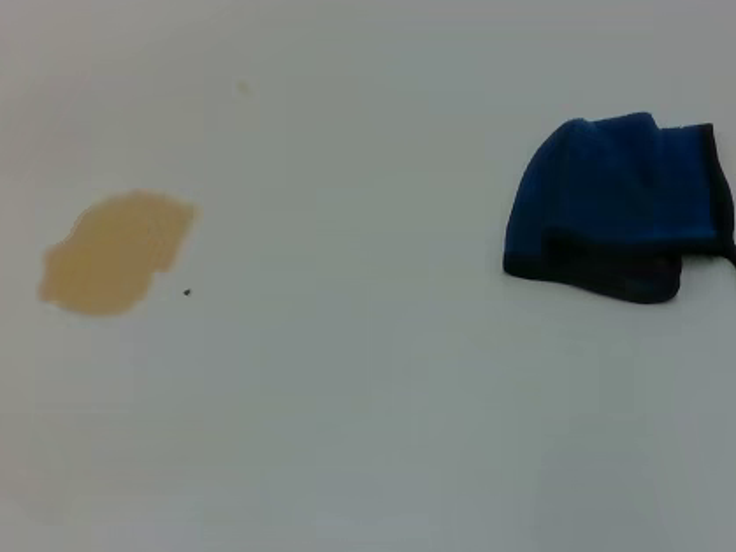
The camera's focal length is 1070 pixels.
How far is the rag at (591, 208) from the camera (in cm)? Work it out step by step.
Real size: about 12.7 cm
Edges: (512, 208), (733, 208)
Size in pixels = 733 - 512 = 221 px
Depth = focal length * real size / size in pixels = 1070 * 12.7 / 221 = 61.5 cm
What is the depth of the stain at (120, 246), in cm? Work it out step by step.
Real size: about 9.6 cm
Edges: (64, 309), (168, 194)
Size in pixels = sqrt((168 - 64)^2 + (309 - 194)^2) = 155 px
Depth = focal length * real size / size in pixels = 1070 * 9.6 / 155 = 66.3 cm
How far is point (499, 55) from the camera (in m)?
0.70
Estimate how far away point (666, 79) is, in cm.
68.4
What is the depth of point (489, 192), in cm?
63.8
